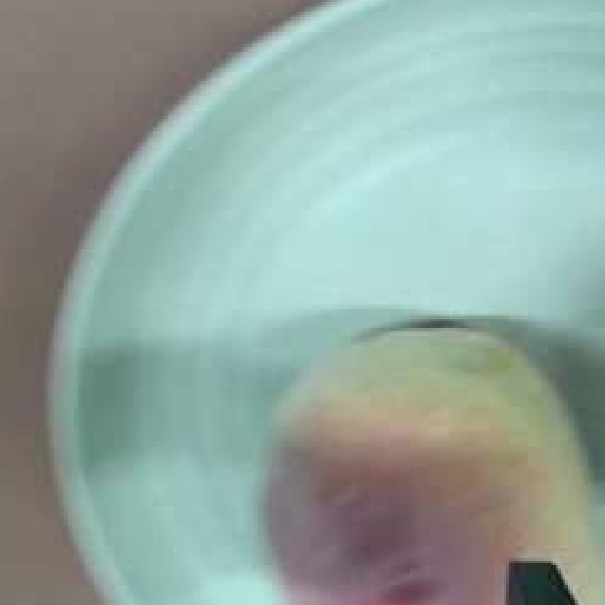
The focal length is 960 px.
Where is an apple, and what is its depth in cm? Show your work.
Location: (430, 465)
Edge pixels: (274, 567), (588, 477)
Span in the image = √((588 − 274)² + (567 − 477)²) = 327 px
Real span ≈ 6.6 cm
Depth = focal length × real span ÷ span in the image = 960 × 6.6 ÷ 327 = 19.4 cm
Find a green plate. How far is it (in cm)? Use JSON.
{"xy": [546, 144], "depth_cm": 20.4}
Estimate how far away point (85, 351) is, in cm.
23.5
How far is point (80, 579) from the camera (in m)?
0.270
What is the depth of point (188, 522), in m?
0.246
